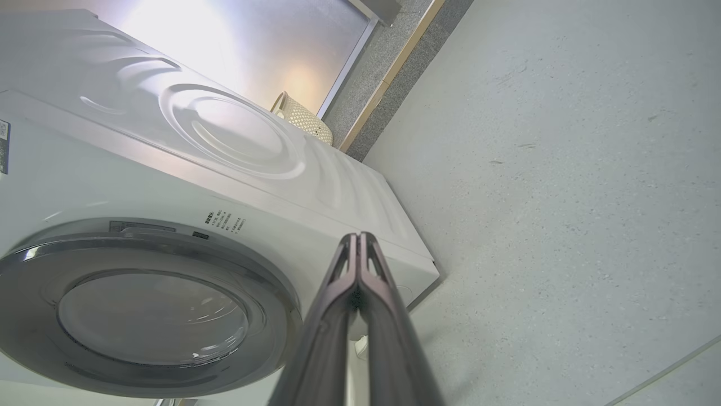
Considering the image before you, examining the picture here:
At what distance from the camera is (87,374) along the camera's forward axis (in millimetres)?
502

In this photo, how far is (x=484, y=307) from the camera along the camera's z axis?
0.524m

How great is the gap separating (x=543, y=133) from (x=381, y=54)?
0.771 metres

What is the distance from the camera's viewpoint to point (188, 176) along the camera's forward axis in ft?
1.188

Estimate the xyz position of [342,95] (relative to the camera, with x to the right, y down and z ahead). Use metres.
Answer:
(-0.074, -0.496, 1.289)

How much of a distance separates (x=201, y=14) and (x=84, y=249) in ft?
3.514

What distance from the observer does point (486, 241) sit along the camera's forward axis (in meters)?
0.575

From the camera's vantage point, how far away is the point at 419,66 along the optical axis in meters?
1.026

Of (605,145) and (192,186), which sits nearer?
(192,186)

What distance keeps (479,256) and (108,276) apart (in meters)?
0.670

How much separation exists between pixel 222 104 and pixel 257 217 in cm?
31.4

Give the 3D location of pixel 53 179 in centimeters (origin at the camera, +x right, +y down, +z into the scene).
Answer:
(-36.1, -2.6, 31.2)

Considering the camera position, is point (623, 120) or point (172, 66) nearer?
point (623, 120)

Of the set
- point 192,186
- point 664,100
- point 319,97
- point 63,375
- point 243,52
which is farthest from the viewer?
point 319,97

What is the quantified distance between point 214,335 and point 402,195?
0.609 metres

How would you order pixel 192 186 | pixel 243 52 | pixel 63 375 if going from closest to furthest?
pixel 192 186 < pixel 63 375 < pixel 243 52

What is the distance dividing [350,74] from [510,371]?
123.0 cm

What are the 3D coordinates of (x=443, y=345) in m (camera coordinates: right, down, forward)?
(0.173, 0.294, 0.560)

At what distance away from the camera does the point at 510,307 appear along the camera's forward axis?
485 millimetres

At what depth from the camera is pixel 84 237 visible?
32.7cm

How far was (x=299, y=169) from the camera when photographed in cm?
58.1

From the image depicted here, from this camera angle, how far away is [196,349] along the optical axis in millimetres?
587

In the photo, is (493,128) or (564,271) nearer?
(564,271)
